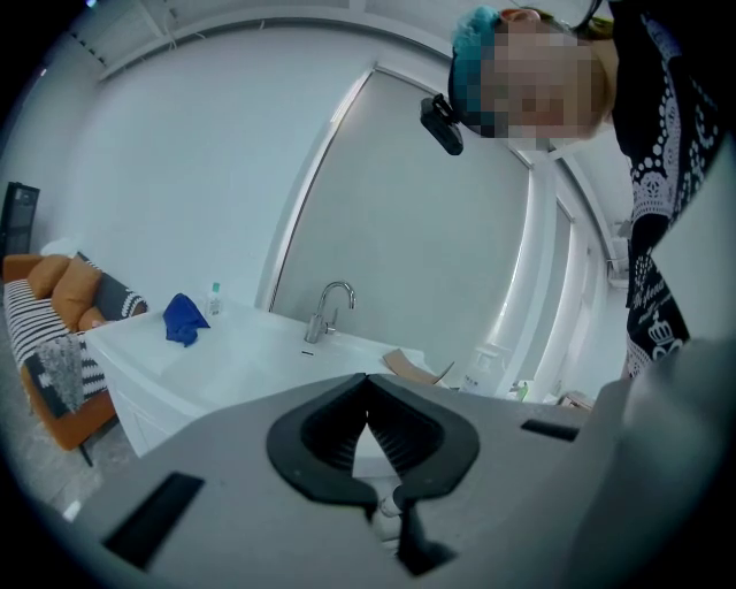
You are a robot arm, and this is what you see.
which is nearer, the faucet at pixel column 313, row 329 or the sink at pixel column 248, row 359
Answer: sink
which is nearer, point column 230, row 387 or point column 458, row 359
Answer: point column 230, row 387
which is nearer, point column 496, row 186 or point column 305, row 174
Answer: point column 305, row 174
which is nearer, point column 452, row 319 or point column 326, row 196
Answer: point column 326, row 196
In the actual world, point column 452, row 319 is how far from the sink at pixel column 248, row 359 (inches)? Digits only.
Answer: 43.1
